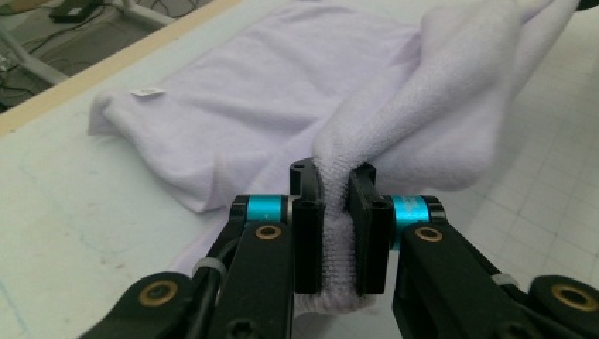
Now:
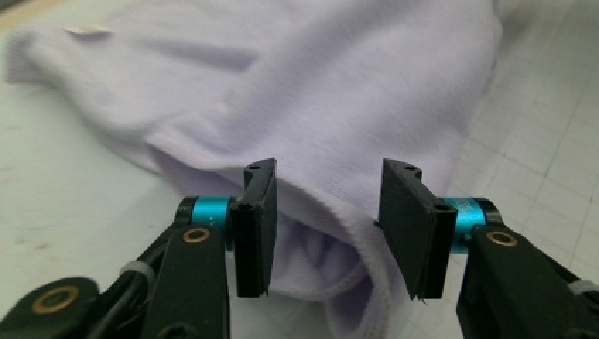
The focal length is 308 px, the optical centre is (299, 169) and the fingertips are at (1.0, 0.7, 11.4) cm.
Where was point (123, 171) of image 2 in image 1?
[176, 210]
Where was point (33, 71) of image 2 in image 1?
[107, 125]
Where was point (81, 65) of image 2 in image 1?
[142, 122]
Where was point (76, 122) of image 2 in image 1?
[140, 170]
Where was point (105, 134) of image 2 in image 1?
[161, 180]
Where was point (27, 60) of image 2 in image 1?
[105, 118]
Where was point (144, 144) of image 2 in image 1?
[191, 189]
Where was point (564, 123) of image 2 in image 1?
[537, 169]
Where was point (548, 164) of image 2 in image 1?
[522, 204]
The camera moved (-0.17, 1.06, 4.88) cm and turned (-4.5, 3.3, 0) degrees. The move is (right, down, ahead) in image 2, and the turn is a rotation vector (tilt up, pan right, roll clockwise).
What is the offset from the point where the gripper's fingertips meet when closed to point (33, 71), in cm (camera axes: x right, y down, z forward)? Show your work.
In image 1: (107, 125)
Lens distortion: small
Without the rotation = (107, 125) rotated by (4.5, -3.3, 0) degrees = (78, 98)
Disparity in x = 78 − 33 = 45 px
Pixels from centre = 78 − 299 = -221 px
Depth = (focal length × move right − pixels from centre × move ahead) ÷ disparity = (308 × (-0.17) − (-221) × 4.88) ÷ 45 = (-52.36 − (-1078.48)) ÷ 45 = 1026.12 ÷ 45 = 22.8 cm
Right of the camera ≈ -20.0 cm
Down from the camera ≈ -7.4 cm
Offset = (right, down, depth) − fingertips = (-20.0, -7.4, 22.8) − (1.0, 0.7, 11.4) = (-21.0, -8.1, 11.4) cm
Would the fingertips close on that exact spot? no
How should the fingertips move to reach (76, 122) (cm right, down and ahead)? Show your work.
In image 1: (140, 170)
Lens distortion: small
Without the rotation = (140, 170) rotated by (4.5, -3.3, 0) degrees = (116, 145)
Disparity in x = 116 − 76 = 40 px
Pixels from centre = 116 − 299 = -183 px
Depth = (focal length × move right − pixels from centre × move ahead) ÷ disparity = (308 × (-0.17) − (-183) × 4.88) ÷ 40 = (-52.36 − (-893.04)) ÷ 40 = 840.68 ÷ 40 = 21.0 cm
Right of the camera ≈ -15.4 cm
Down from the camera ≈ -3.3 cm
Offset = (right, down, depth) − fingertips = (-15.4, -3.3, 21.0) − (1.0, 0.7, 11.4) = (-16.4, -4.0, 9.6) cm
Would the fingertips close on that exact spot? no
